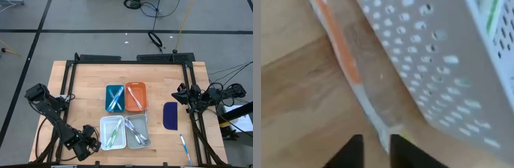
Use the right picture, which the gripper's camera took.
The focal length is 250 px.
Say whether the orange handle at pixel (335,33) is less than 0.04 meters from the pincer tips. -> No.
